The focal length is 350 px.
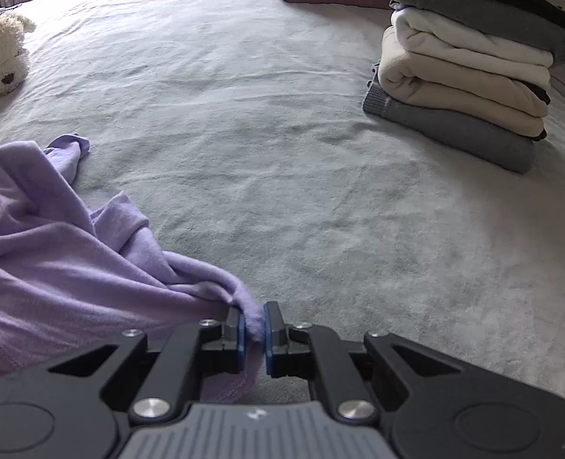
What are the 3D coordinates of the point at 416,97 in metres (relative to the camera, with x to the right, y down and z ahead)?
(0.142, -0.136, 0.328)

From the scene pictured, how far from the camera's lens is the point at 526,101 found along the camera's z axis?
27.5cm

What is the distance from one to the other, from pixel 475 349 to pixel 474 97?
0.251 meters

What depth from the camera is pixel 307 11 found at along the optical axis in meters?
0.632

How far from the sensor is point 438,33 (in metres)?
0.282

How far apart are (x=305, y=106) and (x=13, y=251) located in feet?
0.991

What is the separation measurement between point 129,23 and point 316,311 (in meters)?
0.652

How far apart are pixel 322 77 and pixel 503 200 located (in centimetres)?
25.4

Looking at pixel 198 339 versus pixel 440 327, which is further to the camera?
pixel 440 327

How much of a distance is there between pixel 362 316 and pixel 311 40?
0.455m

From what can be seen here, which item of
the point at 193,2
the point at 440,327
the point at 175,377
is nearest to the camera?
the point at 175,377

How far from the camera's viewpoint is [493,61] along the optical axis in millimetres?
271

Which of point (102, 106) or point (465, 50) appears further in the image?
point (102, 106)

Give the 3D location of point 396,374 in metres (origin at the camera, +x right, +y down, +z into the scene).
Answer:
(0.024, 0.030, 0.065)

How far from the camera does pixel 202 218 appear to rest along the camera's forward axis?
23.9cm

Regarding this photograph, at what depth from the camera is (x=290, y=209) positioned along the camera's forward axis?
0.830 feet

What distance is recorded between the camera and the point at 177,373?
0.065m

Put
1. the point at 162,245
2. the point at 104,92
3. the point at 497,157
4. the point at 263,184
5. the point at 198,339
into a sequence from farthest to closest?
the point at 104,92, the point at 497,157, the point at 263,184, the point at 162,245, the point at 198,339

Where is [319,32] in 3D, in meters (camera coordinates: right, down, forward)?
(0.069, -0.334, 0.528)

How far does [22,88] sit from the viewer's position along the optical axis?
0.371 meters

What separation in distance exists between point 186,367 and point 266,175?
0.221 m

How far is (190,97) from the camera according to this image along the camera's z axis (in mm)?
350

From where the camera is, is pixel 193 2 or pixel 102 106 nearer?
pixel 102 106
